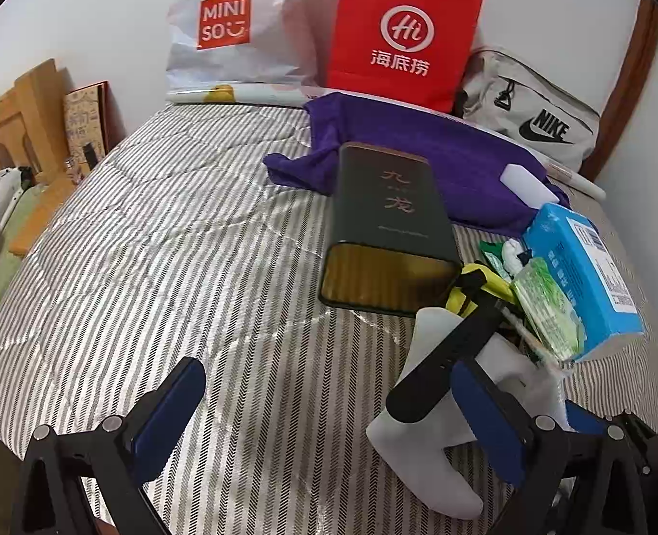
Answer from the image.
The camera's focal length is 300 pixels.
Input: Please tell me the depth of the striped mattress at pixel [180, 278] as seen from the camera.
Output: Approximately 0.196 m
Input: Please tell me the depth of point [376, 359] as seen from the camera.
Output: Approximately 0.179 m
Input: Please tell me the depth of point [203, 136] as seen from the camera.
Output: Approximately 0.329 m
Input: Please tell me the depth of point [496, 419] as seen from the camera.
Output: Approximately 0.071 m
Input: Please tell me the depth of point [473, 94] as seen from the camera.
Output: Approximately 0.424 m
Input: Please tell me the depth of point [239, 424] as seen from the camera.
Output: Approximately 0.142 m
